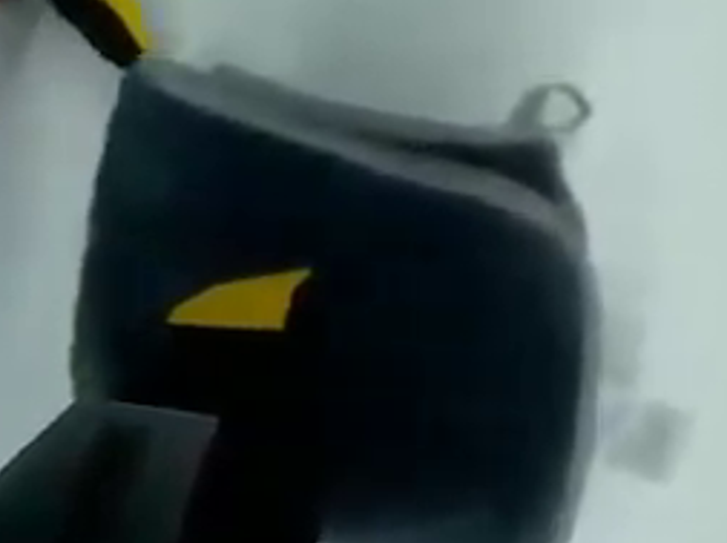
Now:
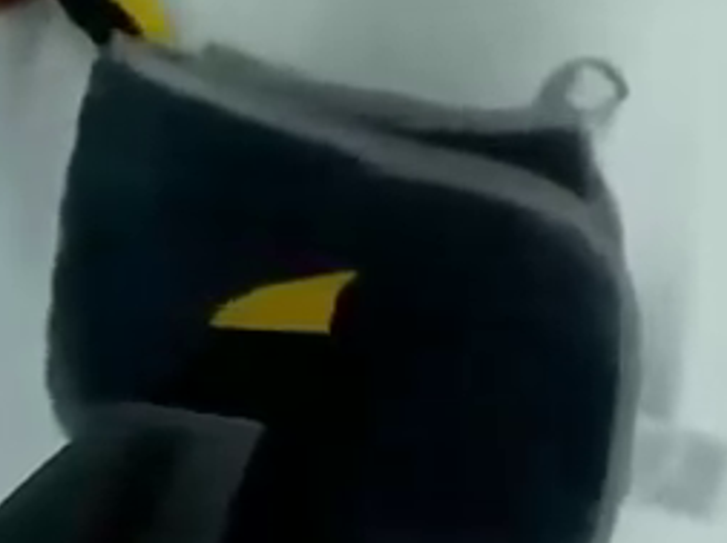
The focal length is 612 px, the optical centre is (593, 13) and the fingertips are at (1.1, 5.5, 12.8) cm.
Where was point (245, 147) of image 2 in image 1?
[257, 158]
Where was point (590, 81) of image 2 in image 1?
[558, 104]
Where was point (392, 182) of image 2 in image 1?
[380, 188]
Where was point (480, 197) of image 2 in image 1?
[457, 200]
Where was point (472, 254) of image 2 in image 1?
[454, 242]
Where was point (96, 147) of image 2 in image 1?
[123, 158]
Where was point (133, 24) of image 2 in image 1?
[124, 25]
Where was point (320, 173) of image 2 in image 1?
[320, 181]
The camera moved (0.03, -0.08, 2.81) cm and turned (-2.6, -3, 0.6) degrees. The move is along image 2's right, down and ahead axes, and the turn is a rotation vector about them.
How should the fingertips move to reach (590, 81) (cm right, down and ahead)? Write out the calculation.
In image 1: (558, 104)
Lens distortion: small
Without the rotation = (558, 104) rotated by (2.6, 3, -0.6) degrees = (591, 76)
Shift in y = 76 − 81 = -5 px, too small to triangulate
Depth ≈ 24.3 cm
Right of the camera = (x − centre x) × depth ÷ focal length = (590 − 593) × 24.3 ÷ 612 = -0.1 cm
Down from the camera = (y − centre y) × depth ÷ focal length = (81 − 13) × 24.3 ÷ 612 = 2.7 cm
From the fingertips = (right, down, depth) − fingertips = (-0.1, 2.7, 24.3) − (1.1, 5.5, 12.8) = (-1.2, -2.8, 11.5) cm
Between the fingers? no
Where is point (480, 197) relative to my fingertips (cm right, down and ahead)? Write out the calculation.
In image 1: (457, 200)
Lens distortion: too large to triangulate
Depth ≈ 16.9 cm
Right of the camera ≈ -3.3 cm
Down from the camera ≈ 5.3 cm
From the fingertips = (right, down, depth) − fingertips = (-3.3, 5.3, 16.9) − (1.1, 5.5, 12.8) = (-4.4, -0.2, 4.1) cm
Between the fingers? no
